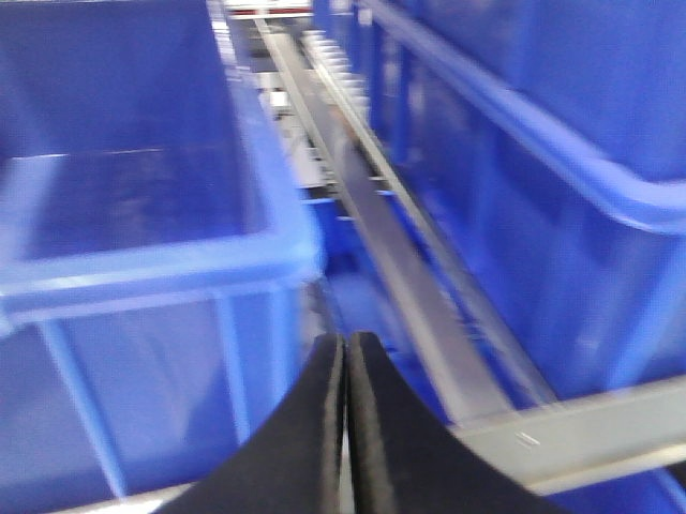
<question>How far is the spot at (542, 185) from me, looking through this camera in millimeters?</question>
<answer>~339 millimetres</answer>
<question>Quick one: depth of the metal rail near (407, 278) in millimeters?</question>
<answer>~439 millimetres</answer>
